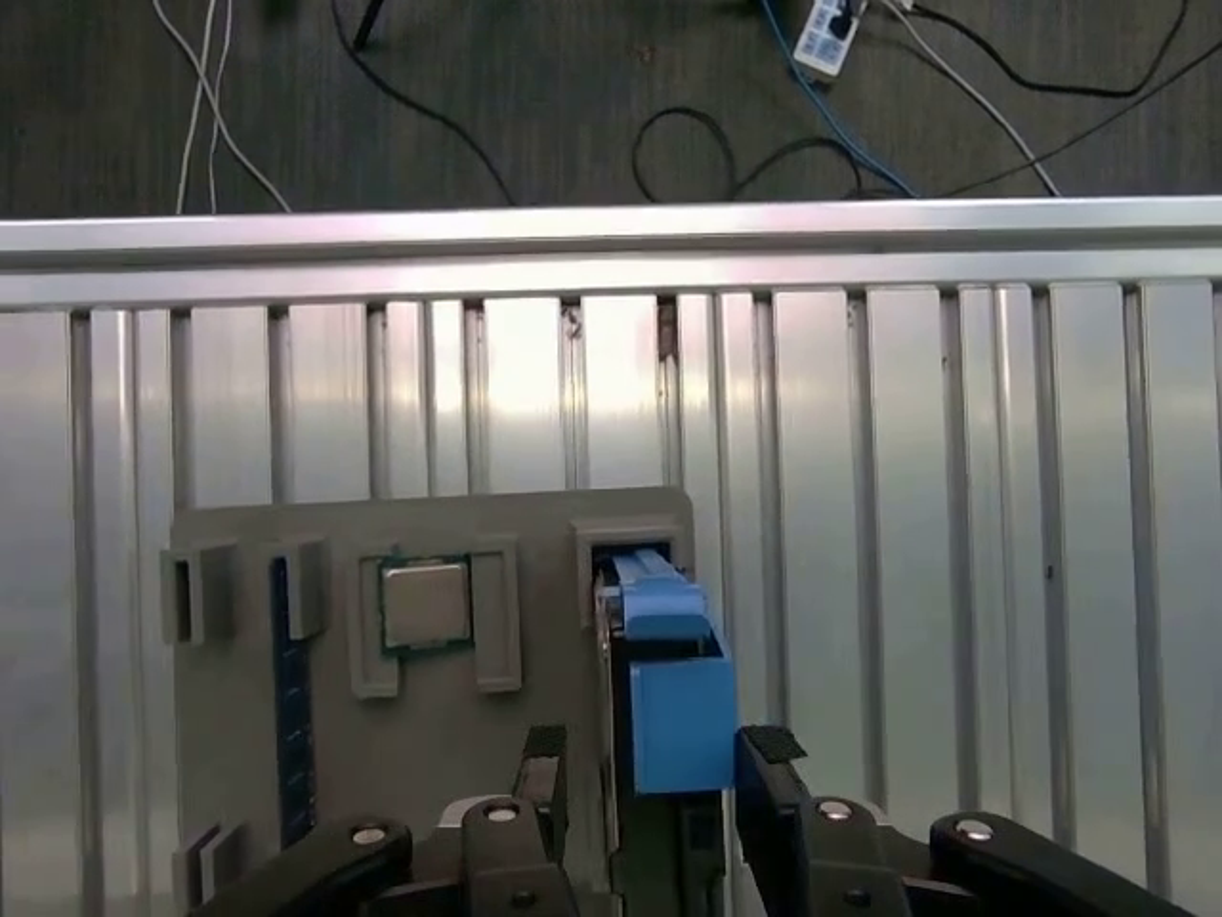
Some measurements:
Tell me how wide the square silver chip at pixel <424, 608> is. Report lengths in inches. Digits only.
1.3
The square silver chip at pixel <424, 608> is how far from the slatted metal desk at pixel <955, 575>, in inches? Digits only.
8.6
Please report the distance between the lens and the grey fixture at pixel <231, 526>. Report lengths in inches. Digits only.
11.7
